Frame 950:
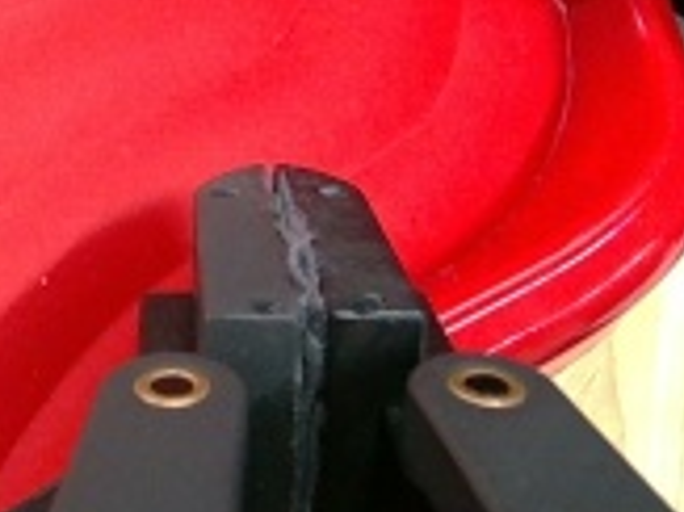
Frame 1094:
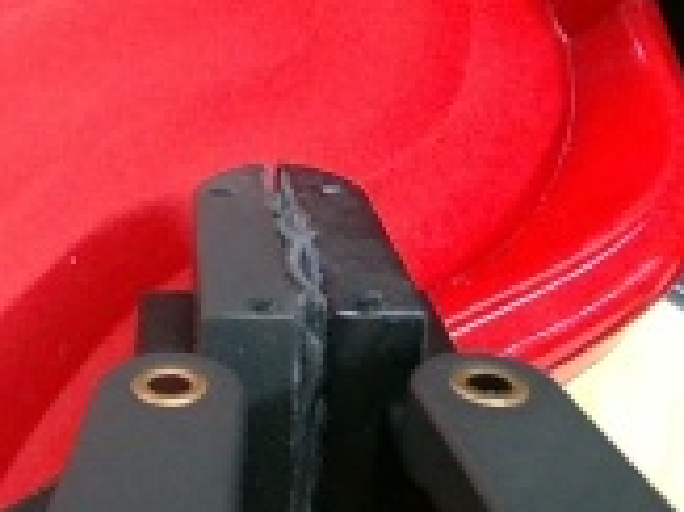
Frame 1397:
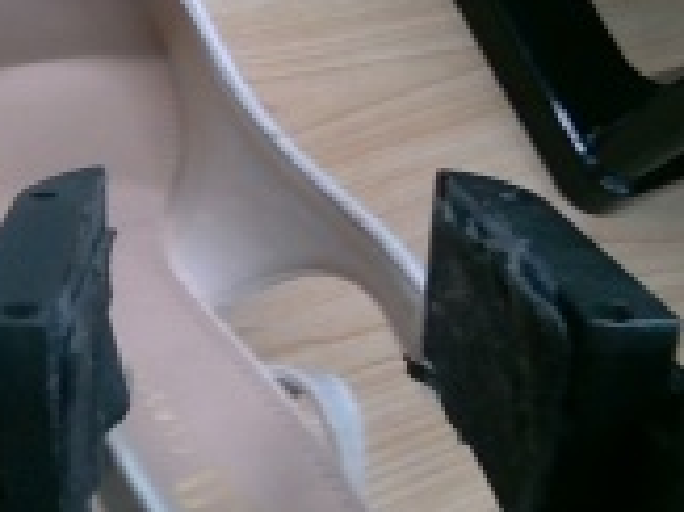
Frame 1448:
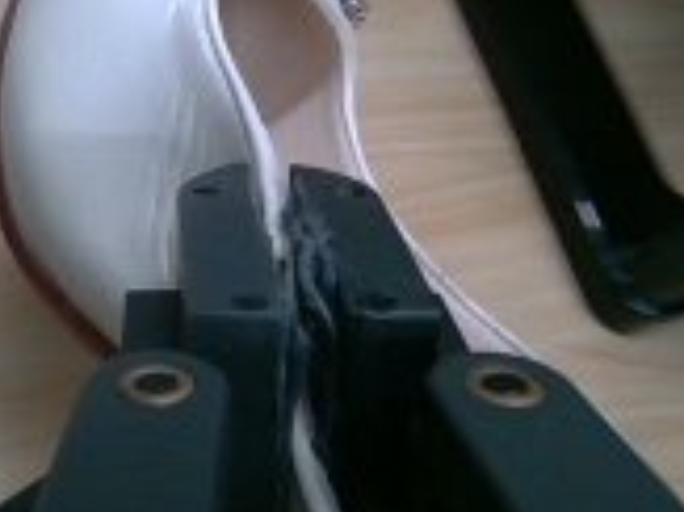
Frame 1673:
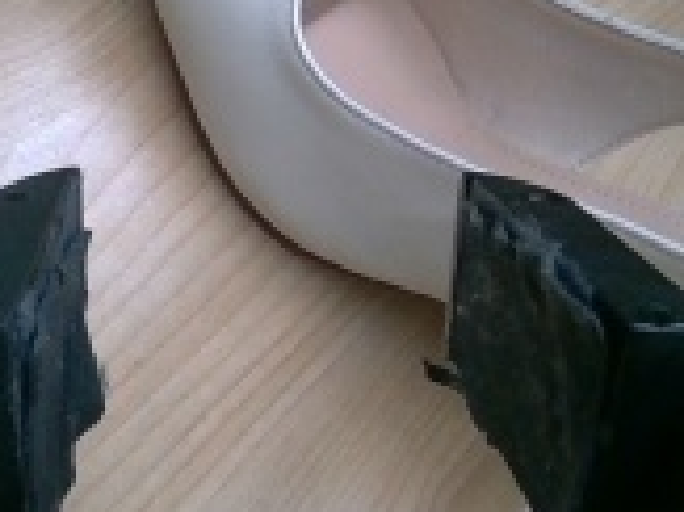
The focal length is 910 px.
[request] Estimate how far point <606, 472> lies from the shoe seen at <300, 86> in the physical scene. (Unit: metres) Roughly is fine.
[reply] 0.12
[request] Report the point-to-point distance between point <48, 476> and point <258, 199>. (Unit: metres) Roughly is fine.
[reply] 0.12
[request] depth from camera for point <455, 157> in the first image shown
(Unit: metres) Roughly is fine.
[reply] 0.14
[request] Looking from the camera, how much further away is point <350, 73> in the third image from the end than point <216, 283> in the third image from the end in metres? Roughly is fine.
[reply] 0.07
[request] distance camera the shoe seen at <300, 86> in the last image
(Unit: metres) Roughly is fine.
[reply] 0.18
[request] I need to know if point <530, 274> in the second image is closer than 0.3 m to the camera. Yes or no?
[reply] yes
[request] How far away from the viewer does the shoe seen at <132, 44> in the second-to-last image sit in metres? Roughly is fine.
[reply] 0.14
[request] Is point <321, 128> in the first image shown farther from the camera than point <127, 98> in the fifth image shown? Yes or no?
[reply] no
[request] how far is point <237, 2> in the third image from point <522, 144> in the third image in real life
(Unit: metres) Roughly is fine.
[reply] 0.09
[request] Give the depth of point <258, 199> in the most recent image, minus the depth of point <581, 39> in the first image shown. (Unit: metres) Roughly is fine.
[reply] 0.03
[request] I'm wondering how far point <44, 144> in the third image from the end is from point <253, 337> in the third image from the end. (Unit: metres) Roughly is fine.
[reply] 0.07
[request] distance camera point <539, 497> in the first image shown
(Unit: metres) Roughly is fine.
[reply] 0.06
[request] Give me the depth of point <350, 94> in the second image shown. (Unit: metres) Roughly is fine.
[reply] 0.14
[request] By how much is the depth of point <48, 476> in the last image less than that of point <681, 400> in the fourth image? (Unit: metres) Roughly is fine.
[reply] 0.19
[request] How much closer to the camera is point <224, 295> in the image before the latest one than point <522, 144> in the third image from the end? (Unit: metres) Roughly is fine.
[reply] 0.19
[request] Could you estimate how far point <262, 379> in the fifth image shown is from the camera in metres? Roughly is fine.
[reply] 0.20
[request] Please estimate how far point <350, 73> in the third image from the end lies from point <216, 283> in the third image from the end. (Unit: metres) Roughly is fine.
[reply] 0.09
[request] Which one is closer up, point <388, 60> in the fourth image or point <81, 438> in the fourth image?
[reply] point <81, 438> in the fourth image
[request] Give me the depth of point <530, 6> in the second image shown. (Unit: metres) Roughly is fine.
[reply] 0.17
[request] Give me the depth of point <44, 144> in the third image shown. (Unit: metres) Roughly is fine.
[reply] 0.20
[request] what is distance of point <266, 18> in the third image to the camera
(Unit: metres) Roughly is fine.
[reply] 0.25
